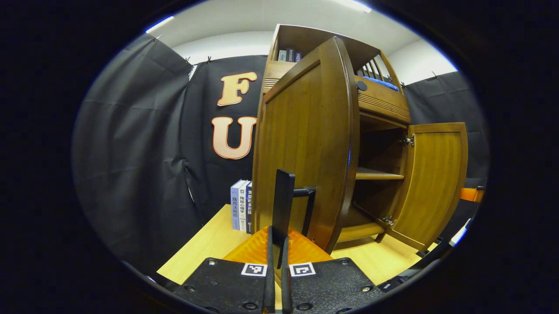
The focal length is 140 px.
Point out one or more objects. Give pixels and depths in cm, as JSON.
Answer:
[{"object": "table", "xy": [205, 248], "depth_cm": 37.5}]

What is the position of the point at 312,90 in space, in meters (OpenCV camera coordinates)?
(0.042, -0.097, 0.151)

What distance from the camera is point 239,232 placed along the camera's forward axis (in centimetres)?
57.1

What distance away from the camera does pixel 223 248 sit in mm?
412

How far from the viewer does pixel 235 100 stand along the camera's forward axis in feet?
2.955

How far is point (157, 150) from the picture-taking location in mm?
671

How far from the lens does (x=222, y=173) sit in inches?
38.36

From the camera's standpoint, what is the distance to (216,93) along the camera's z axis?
909 mm

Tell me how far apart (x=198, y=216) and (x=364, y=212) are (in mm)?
1227

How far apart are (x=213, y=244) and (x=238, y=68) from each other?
1.335m

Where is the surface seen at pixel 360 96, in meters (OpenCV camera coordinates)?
(0.268, -0.234, 0.356)

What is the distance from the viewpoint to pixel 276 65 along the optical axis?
0.348 metres

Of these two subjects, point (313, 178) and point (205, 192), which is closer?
point (313, 178)

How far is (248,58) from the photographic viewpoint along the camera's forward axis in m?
0.887

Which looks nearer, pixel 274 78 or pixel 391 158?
pixel 274 78

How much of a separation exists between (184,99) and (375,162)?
56.55 inches

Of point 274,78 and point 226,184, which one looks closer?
point 274,78

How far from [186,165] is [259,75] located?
978 millimetres
